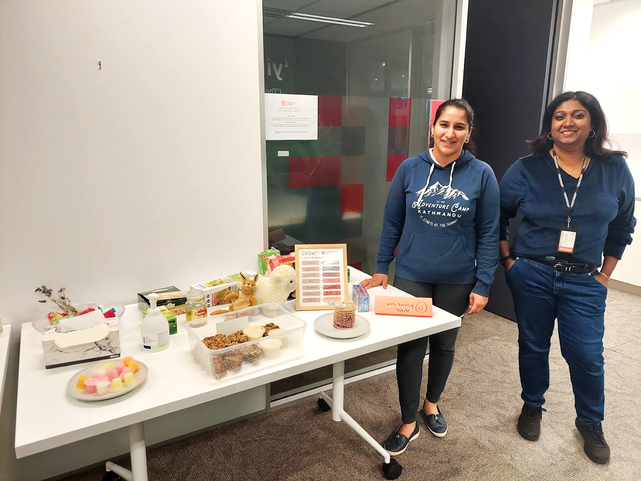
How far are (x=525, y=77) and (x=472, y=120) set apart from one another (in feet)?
5.51

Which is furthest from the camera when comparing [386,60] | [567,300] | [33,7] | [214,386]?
[386,60]

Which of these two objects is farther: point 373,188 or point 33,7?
point 373,188

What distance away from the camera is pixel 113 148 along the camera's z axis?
1.73m

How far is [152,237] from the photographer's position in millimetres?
1881

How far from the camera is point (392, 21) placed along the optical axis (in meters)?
2.41

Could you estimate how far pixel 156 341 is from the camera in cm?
146

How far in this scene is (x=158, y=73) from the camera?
176 centimetres

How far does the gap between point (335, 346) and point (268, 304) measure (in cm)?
31

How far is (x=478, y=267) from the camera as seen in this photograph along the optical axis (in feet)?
6.40

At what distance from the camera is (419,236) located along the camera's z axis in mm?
1902

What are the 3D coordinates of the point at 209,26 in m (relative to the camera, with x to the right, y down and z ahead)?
(-0.46, -0.89, 1.83)

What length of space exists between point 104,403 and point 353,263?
1.66m

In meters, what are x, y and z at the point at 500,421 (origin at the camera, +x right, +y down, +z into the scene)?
(0.93, 0.94, 2.28)

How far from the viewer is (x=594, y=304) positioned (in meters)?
1.95

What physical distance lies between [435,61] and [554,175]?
1100mm

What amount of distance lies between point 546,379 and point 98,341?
204cm

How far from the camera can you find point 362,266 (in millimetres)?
2652

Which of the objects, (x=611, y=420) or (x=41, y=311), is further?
(x=611, y=420)

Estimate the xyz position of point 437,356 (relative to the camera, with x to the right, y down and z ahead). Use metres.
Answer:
(0.56, 0.56, 2.12)

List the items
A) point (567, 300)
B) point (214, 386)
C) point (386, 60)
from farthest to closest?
1. point (386, 60)
2. point (567, 300)
3. point (214, 386)

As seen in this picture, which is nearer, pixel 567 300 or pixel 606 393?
pixel 567 300

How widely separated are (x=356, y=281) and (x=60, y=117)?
1381 millimetres
